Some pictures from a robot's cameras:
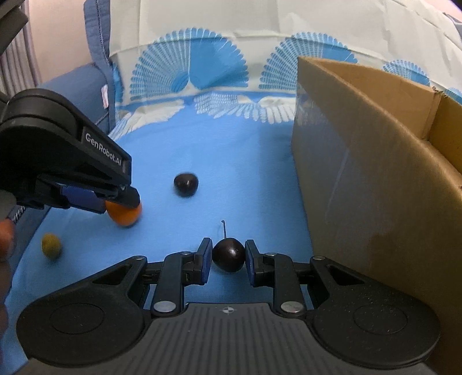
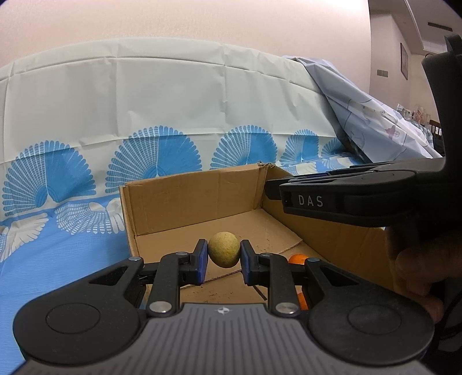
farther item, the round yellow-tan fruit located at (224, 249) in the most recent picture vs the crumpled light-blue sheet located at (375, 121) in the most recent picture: crumpled light-blue sheet
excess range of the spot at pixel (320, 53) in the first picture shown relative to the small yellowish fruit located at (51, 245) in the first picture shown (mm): 227
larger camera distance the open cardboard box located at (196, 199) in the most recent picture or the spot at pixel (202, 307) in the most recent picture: open cardboard box located at (196, 199) in the most recent picture
